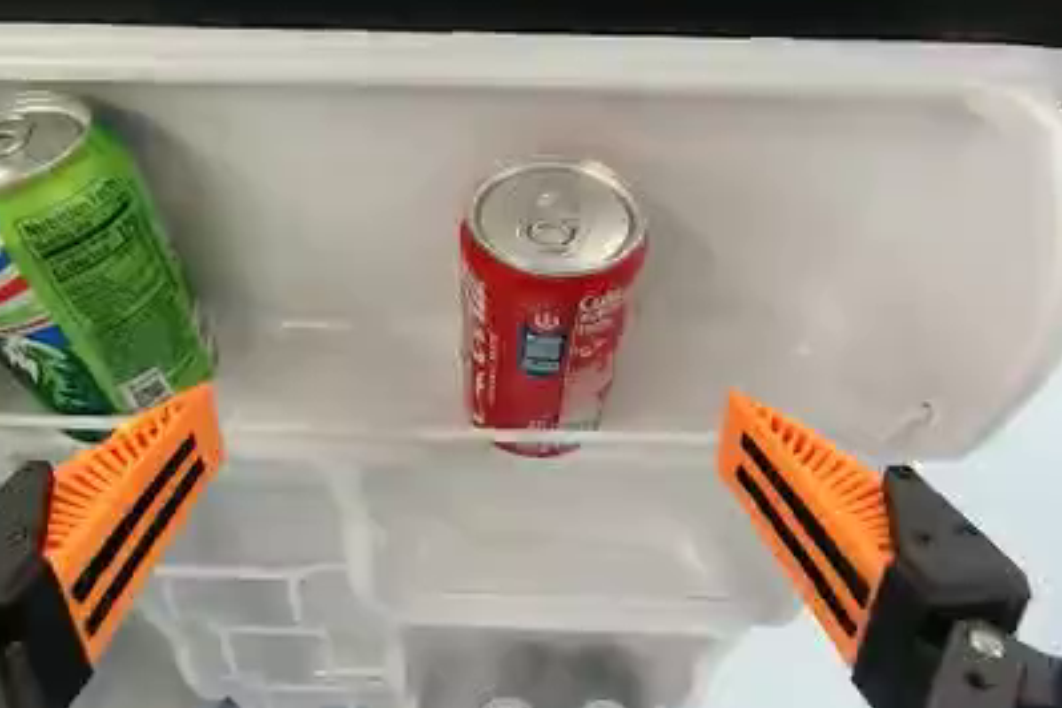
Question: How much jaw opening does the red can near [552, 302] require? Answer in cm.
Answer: From the image, the width of the red can near [552, 302] is estimated at 5.1 cm.

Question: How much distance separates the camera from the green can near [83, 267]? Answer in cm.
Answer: The camera sees the green can near [83, 267] at a depth of 19.0 cm.

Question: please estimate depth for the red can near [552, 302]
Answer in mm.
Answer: From the lens, the red can near [552, 302] is about 180 mm away.

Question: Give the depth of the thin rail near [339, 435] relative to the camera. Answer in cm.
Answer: The thin rail near [339, 435] appears at a camera distance of 22.5 cm.

